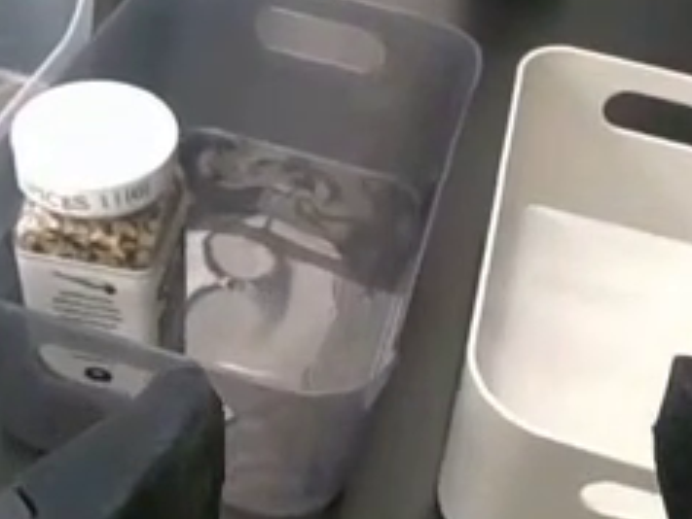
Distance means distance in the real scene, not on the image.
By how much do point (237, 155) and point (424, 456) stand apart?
0.566 feet

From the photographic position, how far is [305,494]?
0.31 metres

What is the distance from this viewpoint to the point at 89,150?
263mm

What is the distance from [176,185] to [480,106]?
26.5cm

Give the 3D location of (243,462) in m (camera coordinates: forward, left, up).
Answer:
(0.296, 0.032, -0.063)

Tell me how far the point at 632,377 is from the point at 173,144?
0.719ft

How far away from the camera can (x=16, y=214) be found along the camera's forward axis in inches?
12.43

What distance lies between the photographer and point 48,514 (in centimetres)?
6.9

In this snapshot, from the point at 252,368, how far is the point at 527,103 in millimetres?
161

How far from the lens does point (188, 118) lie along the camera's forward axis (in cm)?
44.1

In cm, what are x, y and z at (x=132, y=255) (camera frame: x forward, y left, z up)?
(27.1, 6.1, 0.1)

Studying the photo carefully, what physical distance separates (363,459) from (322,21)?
18.3cm

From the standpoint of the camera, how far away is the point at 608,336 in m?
0.40

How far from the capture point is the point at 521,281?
41.7cm

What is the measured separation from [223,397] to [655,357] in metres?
0.21

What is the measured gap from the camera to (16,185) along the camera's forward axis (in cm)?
31.4

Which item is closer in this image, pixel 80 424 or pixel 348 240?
pixel 80 424

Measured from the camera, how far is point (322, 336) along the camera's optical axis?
0.38 meters

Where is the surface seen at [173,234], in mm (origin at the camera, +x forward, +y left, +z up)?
(289, 52, 8)

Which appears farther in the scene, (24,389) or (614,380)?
(614,380)
